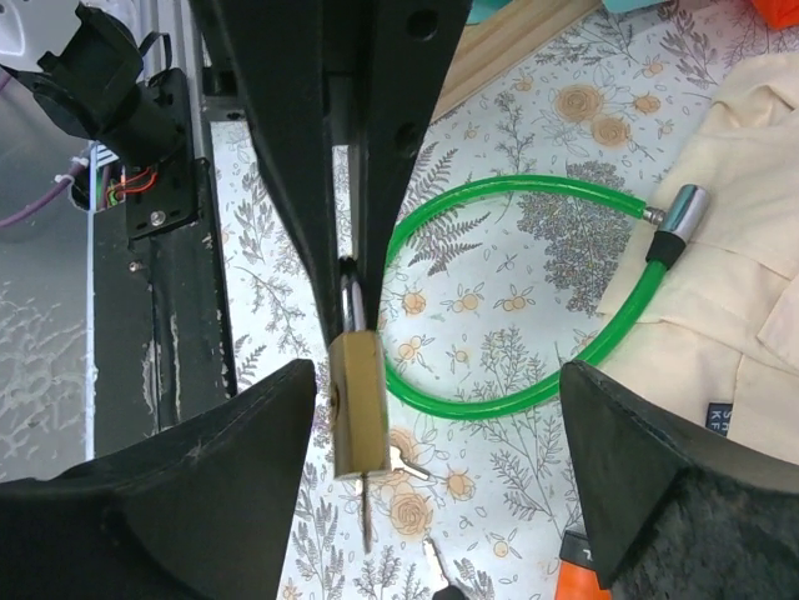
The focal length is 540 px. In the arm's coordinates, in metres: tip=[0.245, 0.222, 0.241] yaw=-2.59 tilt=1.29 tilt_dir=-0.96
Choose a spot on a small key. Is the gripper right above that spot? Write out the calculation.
Small key: pixel (418, 471)
Spot straight below the gripper: (514, 468)
Error right in the image ≈ -0.066 m
Error up in the image ≈ 0.000 m
Image right, in the arm's axes = (cos(yaw), sin(yaw)) = (cos(-2.59), sin(-2.59)) = (-0.852, -0.524)
Image up, in the arm's axes = (-sin(yaw), cos(yaw)) = (0.524, -0.852)
Move = error right × image right + error up × image up = -0.066 × (-0.852, -0.524) + 0.000 × (0.524, -0.852) = (0.056, 0.035) m
Goal = tip + move = (0.245, 0.222) + (0.056, 0.035) = (0.301, 0.257) m
Length of the move = √(0.056² + 0.035²) = 0.066 m
Lined up (within 0.02 m)? 0.066 ≥ 0.02, so no
